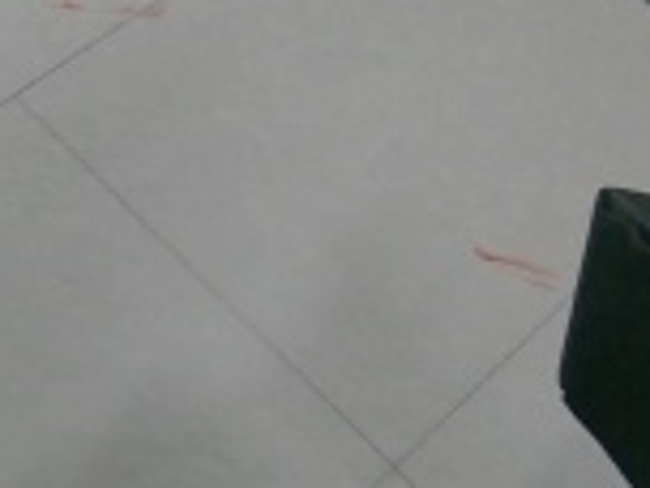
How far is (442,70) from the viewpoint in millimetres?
180

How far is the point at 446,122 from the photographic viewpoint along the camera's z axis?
0.572ft

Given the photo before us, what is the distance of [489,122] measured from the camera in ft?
0.577

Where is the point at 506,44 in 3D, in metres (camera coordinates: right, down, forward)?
(0.033, -0.037, 0.186)

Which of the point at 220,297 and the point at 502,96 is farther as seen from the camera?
the point at 502,96

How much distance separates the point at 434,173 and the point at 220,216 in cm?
3.8

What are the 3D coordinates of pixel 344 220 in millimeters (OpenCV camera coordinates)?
(3, -4, 160)

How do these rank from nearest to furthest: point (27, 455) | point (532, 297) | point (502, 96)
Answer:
point (27, 455) < point (532, 297) < point (502, 96)

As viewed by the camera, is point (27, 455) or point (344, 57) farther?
point (344, 57)

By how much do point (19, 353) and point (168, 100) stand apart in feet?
0.180

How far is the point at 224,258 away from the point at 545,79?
0.233ft

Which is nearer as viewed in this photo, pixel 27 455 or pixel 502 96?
pixel 27 455

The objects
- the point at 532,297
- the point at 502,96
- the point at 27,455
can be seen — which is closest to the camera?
the point at 27,455

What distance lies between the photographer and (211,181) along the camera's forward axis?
0.526ft

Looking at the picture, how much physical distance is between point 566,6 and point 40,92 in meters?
0.102

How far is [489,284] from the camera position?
0.159 m

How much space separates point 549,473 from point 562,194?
0.165 feet

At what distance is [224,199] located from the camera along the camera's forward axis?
159 millimetres

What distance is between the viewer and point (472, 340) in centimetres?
15.3

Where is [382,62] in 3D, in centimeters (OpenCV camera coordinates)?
(1.0, -3.3, 17.9)

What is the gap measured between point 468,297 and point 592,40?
0.062 meters

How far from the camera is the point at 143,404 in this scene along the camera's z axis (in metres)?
0.138

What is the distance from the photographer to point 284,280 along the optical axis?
0.502 feet
